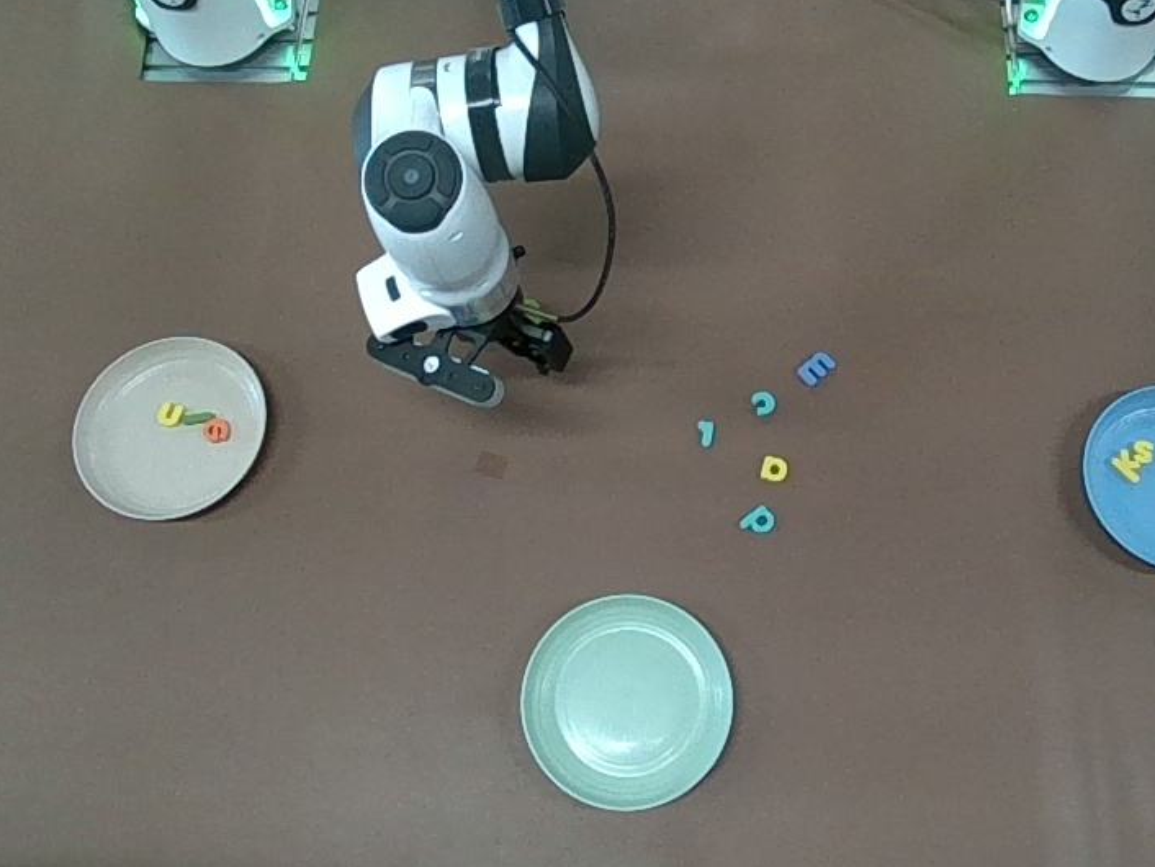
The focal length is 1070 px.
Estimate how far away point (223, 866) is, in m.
0.981
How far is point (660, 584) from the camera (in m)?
1.070
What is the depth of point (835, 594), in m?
1.067
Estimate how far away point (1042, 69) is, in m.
1.275
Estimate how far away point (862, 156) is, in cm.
122.8
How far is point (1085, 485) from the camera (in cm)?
109.3
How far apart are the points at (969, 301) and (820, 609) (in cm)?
38.5
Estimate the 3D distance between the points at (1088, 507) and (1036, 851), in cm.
33.9
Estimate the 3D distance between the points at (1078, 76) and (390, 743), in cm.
107.0
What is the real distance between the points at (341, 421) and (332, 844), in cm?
42.1
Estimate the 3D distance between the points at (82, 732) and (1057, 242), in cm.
112.9
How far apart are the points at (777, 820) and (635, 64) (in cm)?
85.3
